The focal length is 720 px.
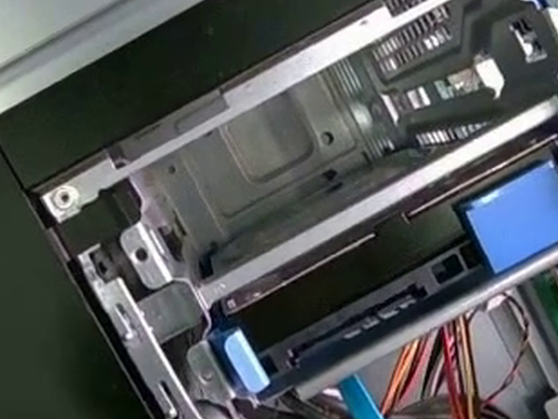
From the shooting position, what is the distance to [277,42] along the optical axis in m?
0.168

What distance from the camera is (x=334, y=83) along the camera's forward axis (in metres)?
0.341

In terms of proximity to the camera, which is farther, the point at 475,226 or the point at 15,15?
the point at 15,15

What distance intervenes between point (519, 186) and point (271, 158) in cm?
16.4

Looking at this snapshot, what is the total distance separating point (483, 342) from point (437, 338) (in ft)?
0.232

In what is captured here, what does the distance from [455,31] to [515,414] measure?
20.7 centimetres

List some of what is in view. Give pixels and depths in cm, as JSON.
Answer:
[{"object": "disk", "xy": [396, 307], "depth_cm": 19.8}]

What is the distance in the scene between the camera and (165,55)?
0.165 meters

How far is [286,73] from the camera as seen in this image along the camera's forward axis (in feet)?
0.575

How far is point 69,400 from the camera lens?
0.551ft

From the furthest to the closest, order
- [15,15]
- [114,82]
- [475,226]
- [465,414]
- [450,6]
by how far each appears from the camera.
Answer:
[15,15]
[465,414]
[450,6]
[475,226]
[114,82]

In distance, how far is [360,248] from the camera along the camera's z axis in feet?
0.638

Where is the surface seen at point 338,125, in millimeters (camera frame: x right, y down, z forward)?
(27, -39, 343)

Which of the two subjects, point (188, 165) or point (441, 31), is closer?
point (441, 31)

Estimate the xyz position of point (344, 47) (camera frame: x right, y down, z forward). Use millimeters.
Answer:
(15, -39, 177)

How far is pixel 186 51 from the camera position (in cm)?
16.6

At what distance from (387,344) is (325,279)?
0.027m

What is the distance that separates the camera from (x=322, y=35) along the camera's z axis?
0.570 feet
